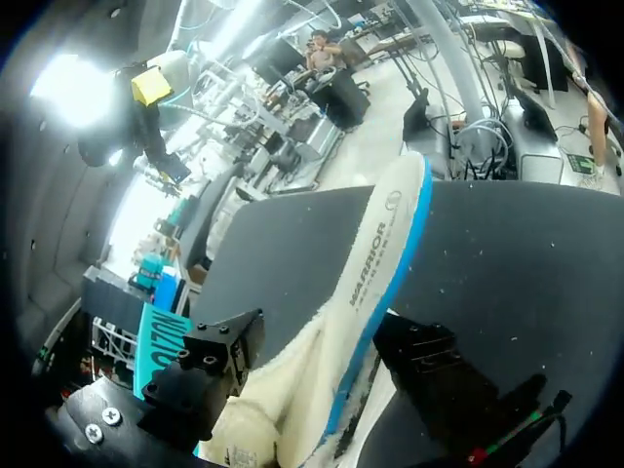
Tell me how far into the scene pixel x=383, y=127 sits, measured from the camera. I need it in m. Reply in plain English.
Roughly 1.57 metres.

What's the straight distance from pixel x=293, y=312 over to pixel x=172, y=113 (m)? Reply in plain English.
The distance is about 0.42 metres.

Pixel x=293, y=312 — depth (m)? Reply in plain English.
It's roughly 0.24 metres from the lens.

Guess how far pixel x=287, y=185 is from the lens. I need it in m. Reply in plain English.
About 2.05 metres.

